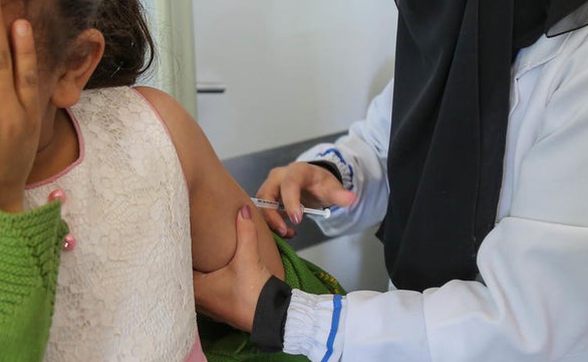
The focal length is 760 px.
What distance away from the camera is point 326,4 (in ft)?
7.34

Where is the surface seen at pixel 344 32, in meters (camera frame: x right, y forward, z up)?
(0.15, 2.32, 0.45)

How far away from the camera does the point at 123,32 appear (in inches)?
39.7

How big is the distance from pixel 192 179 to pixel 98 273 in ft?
0.67

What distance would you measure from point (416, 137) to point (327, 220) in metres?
0.35

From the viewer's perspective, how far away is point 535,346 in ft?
3.35

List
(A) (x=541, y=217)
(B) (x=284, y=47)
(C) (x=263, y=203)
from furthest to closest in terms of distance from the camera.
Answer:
(B) (x=284, y=47)
(C) (x=263, y=203)
(A) (x=541, y=217)

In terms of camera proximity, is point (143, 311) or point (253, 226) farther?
point (253, 226)

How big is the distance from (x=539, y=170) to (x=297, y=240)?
1356 millimetres

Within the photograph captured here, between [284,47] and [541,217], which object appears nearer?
[541,217]

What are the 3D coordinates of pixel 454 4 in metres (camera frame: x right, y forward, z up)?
(0.23, 1.12, 0.26)

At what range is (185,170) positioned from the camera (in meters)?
0.98

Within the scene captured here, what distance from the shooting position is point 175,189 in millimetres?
924

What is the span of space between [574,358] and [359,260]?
1463 mm

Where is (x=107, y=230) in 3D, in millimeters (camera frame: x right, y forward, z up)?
(-209, 848, -56)

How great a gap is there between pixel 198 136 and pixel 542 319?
0.51m

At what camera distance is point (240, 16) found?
2006 mm

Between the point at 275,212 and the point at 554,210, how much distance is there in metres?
0.46

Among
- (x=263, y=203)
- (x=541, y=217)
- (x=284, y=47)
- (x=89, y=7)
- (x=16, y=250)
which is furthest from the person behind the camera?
(x=284, y=47)

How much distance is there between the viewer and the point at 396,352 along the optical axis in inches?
41.8

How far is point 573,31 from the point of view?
1.04m

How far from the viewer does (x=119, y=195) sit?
870mm

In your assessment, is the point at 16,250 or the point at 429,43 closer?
the point at 16,250
